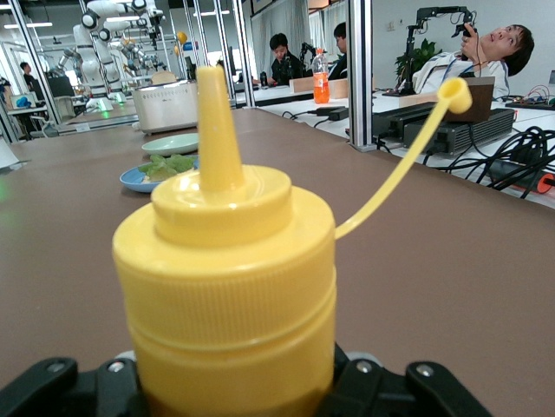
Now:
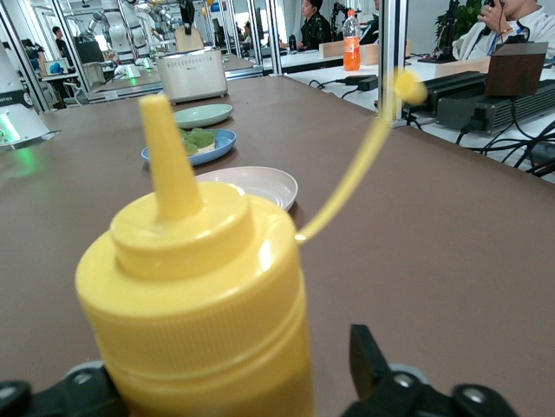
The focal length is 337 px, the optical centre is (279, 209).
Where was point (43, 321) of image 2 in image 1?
[18, 343]
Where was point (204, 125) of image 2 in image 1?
[182, 152]
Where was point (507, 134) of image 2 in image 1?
[467, 155]
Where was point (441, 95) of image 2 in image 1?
[407, 122]
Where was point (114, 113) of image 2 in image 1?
[86, 143]
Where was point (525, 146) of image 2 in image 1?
[484, 164]
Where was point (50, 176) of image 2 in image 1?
[21, 204]
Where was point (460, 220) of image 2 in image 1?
[433, 229]
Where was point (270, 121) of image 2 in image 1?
[247, 148]
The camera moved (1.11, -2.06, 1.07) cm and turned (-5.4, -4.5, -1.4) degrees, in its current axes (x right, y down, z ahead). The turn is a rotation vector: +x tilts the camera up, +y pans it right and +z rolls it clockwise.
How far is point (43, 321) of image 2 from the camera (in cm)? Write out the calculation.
Same point in image 1: (18, 343)
Lens distortion: small
With the camera's turn undone = (18, 343) rotated by (5.4, 4.5, 1.4) degrees = (62, 296)
Shift in y = 296 - 321 = -25 px
Pixels from centre = 296 - 209 = 87 px
Depth = (focal length × move down - pixels from centre × move ahead) / shift = (337 × (-2.06) - 87 × 1.07) / (-25) = (-694.22 - 93.09) / (-25) = -787.31 / (-25) = 31.5 cm
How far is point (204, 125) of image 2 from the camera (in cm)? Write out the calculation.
Same point in image 1: (182, 152)
Lens distortion: small
With the camera's turn undone = (182, 152) rotated by (5.4, 4.5, 1.4) degrees = (210, 118)
Shift in y = 118 - 125 = -7 px, too small to triangulate
Depth ≈ 91.9 cm
